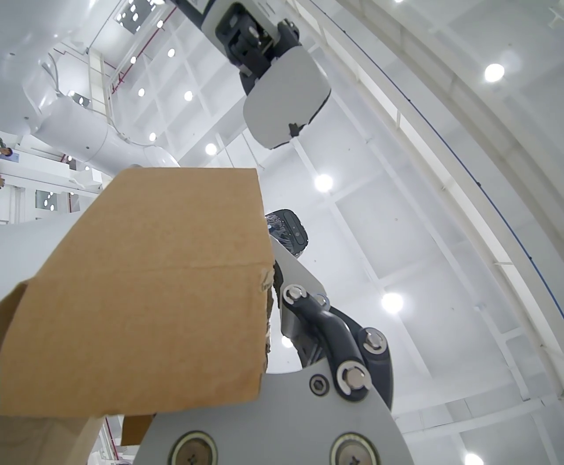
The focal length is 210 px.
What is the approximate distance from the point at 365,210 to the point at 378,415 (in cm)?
521.5

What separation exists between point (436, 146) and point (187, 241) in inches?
192.36

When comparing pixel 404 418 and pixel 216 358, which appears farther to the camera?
pixel 404 418

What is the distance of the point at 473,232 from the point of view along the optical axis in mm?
3764

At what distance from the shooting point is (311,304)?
0.282 ft

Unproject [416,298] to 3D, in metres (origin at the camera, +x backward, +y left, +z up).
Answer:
(-4.315, -2.961, -1.267)

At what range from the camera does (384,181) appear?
4.656m

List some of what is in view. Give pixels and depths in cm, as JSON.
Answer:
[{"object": "carton", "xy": [135, 286], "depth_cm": 5.9}]

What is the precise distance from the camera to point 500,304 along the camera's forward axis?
11.974 feet

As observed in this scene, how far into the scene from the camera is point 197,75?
20.230 ft

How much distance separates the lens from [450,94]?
146.18 inches

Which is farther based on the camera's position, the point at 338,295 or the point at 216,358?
the point at 338,295

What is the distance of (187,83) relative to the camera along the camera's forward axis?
6.274 metres

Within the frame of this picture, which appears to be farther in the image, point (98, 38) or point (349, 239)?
point (98, 38)

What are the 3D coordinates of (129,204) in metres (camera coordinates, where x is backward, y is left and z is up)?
(-0.085, 0.060, 0.014)

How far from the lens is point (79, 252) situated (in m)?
0.064

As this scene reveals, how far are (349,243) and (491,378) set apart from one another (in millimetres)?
3827

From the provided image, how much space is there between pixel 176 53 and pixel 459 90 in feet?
25.280
